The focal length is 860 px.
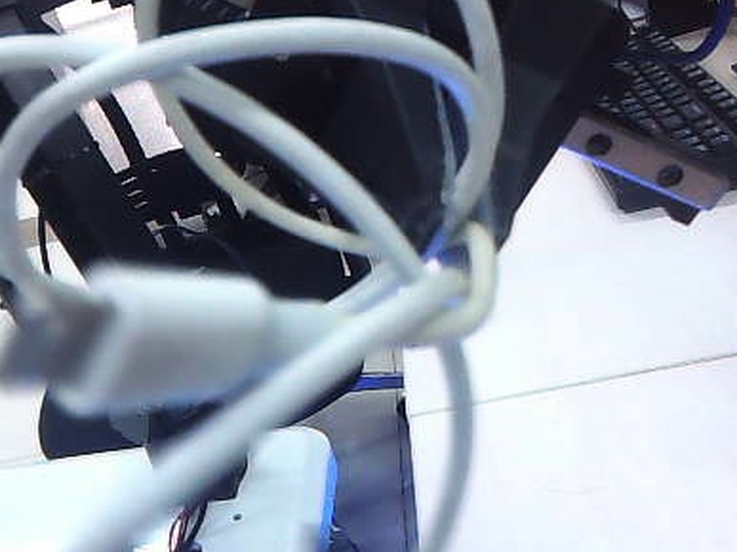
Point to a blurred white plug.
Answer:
(155, 328)

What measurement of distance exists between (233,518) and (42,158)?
25.4cm

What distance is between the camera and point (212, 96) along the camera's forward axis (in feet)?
0.333

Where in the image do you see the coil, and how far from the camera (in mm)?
[324, 111], 182 mm

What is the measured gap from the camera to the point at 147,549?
552 millimetres

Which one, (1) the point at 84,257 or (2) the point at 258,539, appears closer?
(1) the point at 84,257

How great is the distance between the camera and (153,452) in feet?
1.773

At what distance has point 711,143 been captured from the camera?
0.742m

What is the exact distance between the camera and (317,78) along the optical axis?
17.9 centimetres

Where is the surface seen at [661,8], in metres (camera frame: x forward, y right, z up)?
(1.093, 0.368, 0.337)

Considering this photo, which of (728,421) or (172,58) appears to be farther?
(728,421)

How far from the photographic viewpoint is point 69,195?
47.0 centimetres

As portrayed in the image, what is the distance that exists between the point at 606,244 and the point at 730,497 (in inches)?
11.02

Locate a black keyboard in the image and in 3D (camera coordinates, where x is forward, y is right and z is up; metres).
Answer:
[688,111], at (0.819, 0.297, 0.154)

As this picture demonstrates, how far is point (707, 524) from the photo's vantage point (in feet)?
1.552

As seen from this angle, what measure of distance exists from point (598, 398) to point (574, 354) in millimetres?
50

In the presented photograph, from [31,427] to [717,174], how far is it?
2203 millimetres

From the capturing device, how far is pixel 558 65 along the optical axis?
167mm

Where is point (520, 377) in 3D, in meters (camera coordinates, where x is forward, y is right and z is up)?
(0.607, 0.103, -0.069)
